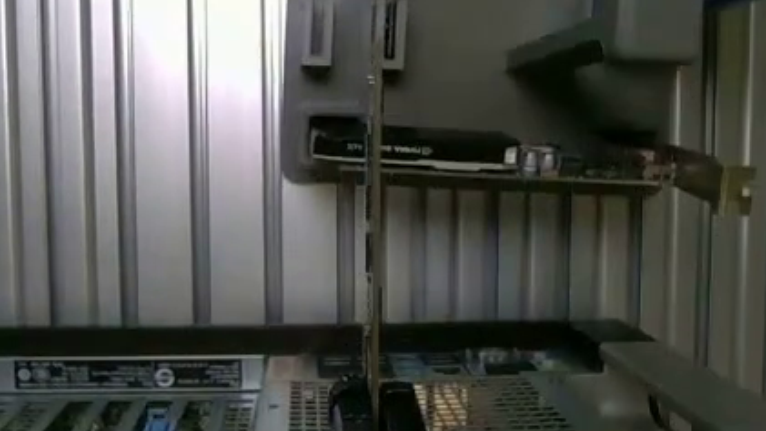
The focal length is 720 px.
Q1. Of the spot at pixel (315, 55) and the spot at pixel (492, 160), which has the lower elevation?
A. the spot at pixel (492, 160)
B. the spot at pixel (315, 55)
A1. B

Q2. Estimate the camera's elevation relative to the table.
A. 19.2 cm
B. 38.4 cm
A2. B

